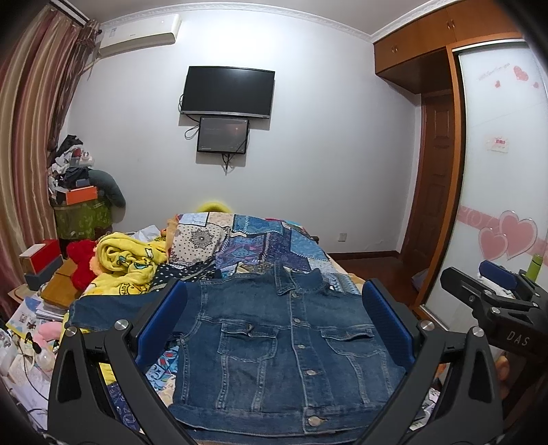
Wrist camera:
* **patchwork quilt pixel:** (260, 240)
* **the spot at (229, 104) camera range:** 142.9 cm
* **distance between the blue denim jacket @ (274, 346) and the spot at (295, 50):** 208.7 cm
